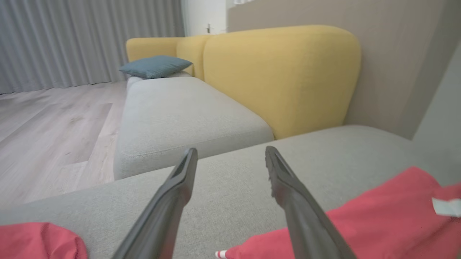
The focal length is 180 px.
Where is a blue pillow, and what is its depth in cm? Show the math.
Position in the image: (154, 66)
Endpoints: (119, 70), (192, 63)
Size in pixels = sqrt((192 - 119)**2 + (70 - 63)**2) = 73 px
True size ~ 64.7 cm
Depth = focal length * true size / size in pixels = 180 * 64.7 / 73 = 159.5 cm
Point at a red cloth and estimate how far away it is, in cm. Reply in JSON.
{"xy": [378, 212], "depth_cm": 24.3}
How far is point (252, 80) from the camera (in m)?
0.826
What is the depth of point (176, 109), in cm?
71.8
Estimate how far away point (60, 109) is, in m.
1.811
